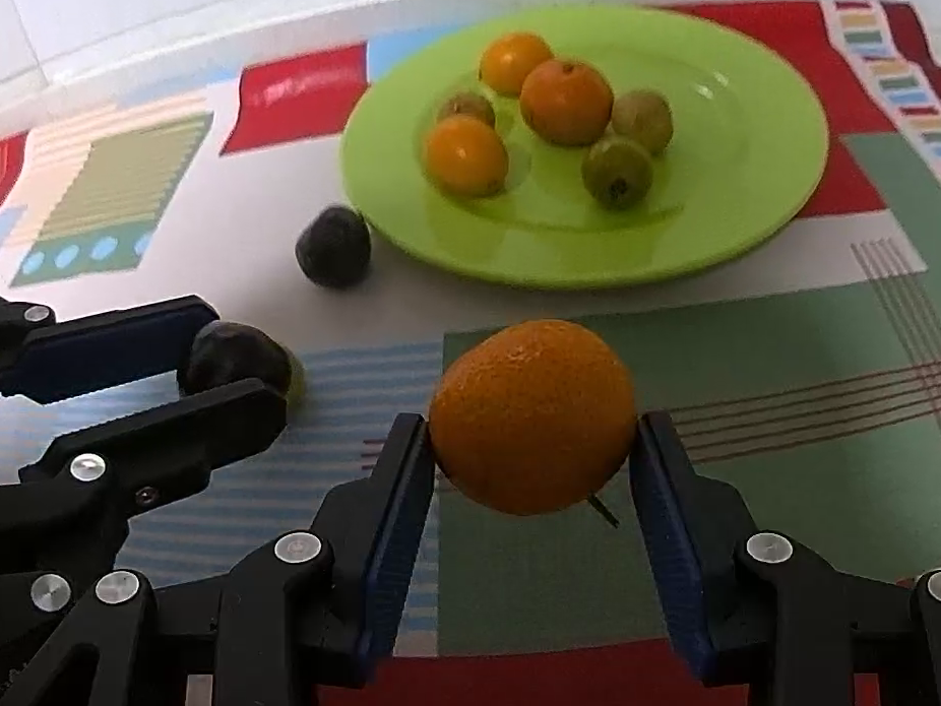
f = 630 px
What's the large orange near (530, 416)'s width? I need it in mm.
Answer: The real width of the large orange near (530, 416) is roughly 36 millimeters.
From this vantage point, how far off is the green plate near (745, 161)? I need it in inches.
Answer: Relative to the camera, the green plate near (745, 161) sits at a depth of 9.7 inches.
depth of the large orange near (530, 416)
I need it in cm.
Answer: The z-distance from the camera to the large orange near (530, 416) is 10.0 centimeters.
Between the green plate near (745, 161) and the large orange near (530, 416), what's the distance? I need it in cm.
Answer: The 3D distance between the green plate near (745, 161) and the large orange near (530, 416) comes to 18.3 centimeters.
